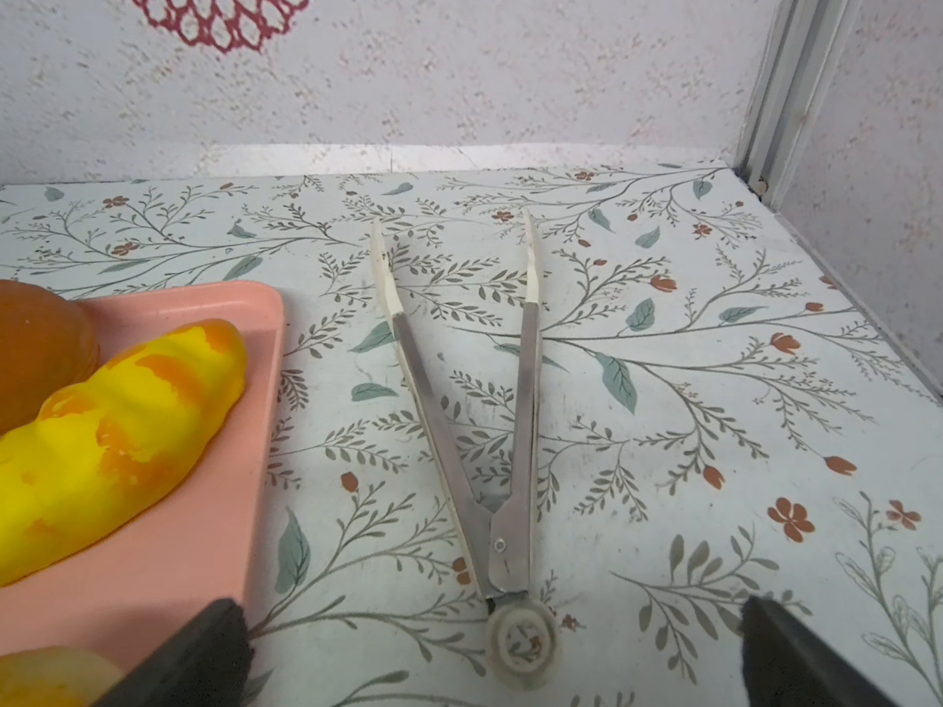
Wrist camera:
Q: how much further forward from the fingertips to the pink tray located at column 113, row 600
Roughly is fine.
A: Measured along the approach axis, the fingertips are short of the pink tray by 0.06 meters.
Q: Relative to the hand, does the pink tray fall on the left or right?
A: Relative to the gripper, the pink tray is on the left.
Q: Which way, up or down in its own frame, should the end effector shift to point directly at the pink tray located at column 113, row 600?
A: To aim directly at the pink tray located at column 113, row 600, the end effector must shift, in its own frame, down.
